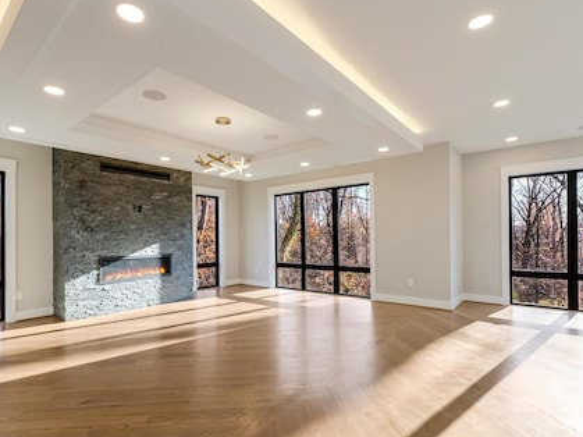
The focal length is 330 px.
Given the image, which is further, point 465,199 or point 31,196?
point 465,199

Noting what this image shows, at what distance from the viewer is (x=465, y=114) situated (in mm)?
4480

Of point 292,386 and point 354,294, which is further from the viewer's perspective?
point 354,294

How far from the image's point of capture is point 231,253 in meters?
8.40

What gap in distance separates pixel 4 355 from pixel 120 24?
3.64 meters

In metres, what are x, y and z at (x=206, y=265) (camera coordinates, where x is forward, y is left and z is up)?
(7.94, 2.14, -1.16)

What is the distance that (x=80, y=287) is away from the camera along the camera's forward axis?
16.3 ft

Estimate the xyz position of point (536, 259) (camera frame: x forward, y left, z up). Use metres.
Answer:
(5.90, -4.08, -0.70)

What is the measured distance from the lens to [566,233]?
18.8ft

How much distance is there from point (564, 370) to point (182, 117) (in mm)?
4979

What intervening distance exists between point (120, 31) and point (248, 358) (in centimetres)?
309

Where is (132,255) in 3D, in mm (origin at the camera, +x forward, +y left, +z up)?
(5727, 2906, -673)

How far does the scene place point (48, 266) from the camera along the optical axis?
16.6 ft

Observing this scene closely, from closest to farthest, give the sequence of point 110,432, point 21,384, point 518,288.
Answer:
point 110,432 → point 21,384 → point 518,288

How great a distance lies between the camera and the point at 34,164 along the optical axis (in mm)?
4963

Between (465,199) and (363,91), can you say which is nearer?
(363,91)

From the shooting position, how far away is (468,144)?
5839 mm

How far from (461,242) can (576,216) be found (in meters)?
1.66

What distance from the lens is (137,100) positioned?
3793mm

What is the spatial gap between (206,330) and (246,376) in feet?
5.21

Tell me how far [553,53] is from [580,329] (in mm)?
3560

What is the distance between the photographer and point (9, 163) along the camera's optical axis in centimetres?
468

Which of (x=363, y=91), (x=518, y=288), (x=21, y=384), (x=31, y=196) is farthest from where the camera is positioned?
(x=518, y=288)
